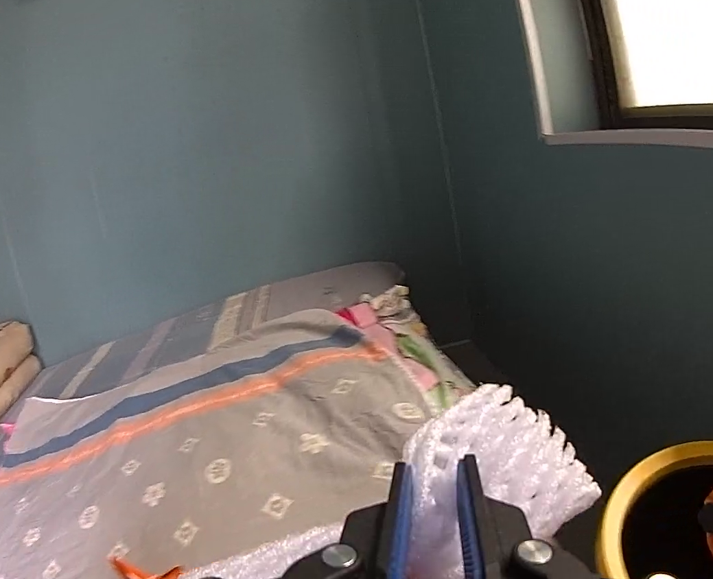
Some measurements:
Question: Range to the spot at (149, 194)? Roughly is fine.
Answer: approximately 1.6 meters

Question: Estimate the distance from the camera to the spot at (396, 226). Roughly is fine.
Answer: approximately 1.7 meters

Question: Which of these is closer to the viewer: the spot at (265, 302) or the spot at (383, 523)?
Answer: the spot at (383, 523)

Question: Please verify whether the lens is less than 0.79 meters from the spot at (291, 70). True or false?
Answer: false

